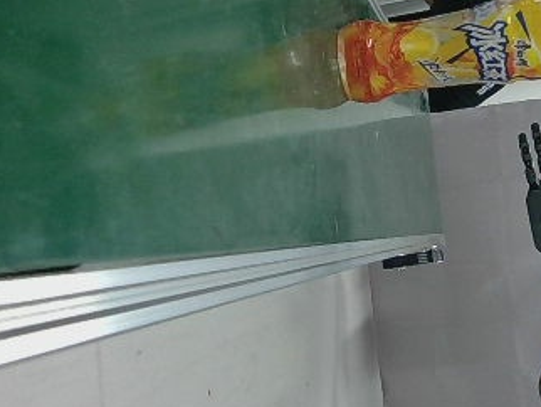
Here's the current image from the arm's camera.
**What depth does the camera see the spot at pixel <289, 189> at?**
411 millimetres, roughly.

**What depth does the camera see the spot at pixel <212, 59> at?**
313 millimetres, roughly.

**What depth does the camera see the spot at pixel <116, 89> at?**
231 millimetres, roughly.

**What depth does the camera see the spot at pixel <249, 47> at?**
364 millimetres, roughly.

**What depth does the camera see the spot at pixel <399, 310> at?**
1704 millimetres, roughly.

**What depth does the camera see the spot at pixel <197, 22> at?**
300 millimetres, roughly.

